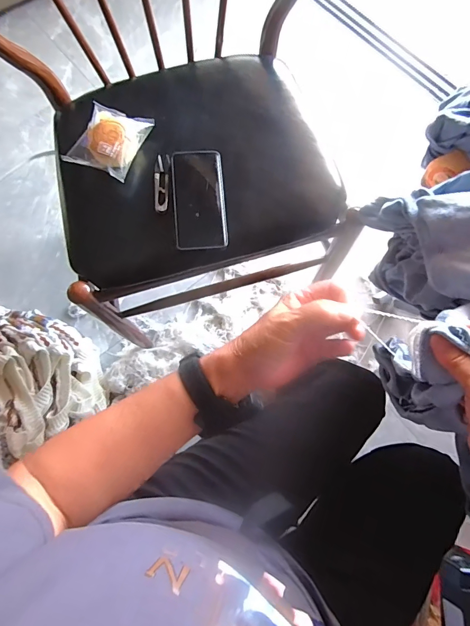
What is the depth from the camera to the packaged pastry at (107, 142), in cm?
58.3
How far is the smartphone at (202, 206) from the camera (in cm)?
57.9
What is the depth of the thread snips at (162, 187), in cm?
59.1
